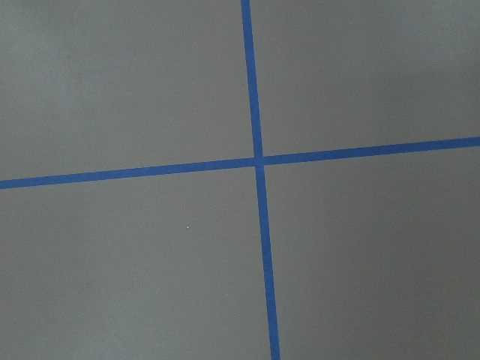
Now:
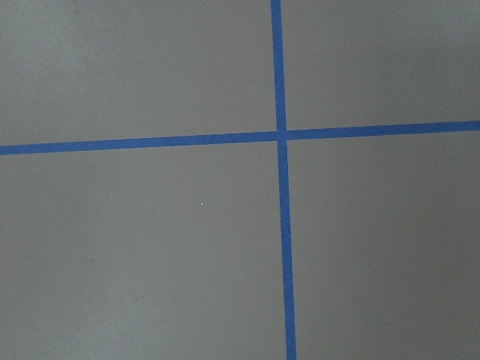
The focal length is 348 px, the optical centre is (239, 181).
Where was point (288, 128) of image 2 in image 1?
[264, 154]
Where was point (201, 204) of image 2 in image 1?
[187, 227]
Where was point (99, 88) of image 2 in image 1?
[91, 125]
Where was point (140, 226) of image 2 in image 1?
[132, 250]
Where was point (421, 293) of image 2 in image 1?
[395, 302]
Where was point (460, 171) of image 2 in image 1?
[422, 187]
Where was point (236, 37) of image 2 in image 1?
[214, 75]
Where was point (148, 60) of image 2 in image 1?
[135, 98]
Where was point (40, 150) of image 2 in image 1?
[39, 183]
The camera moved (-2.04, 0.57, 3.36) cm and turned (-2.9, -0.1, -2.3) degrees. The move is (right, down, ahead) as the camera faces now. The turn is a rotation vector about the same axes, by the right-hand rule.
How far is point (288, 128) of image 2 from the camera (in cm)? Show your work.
Match in image 1: (264, 154)
Lens distortion: small
Without the rotation = (264, 154) rotated by (2.9, 0.1, 2.3) degrees = (266, 137)
Disparity in x = 266 - 288 = -22 px
Pixels from centre = 266 - 239 = 27 px
Depth = (focal length · move right - pixels from centre · move ahead) / disparity = (348 · (-2.04) - 27 · 3.36) / (-22) = (-709.92 - 90.72) / (-22) = -800.64 / (-22) = 36.4 cm
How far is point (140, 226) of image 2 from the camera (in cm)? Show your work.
Match in image 1: (132, 250)
Lens distortion: small
Without the rotation = (132, 250) rotated by (2.9, 0.1, 2.3) degrees = (131, 228)
Disparity in x = 131 - 140 = -9 px, too small to triangulate
Depth by eye ≈ 38.5 cm
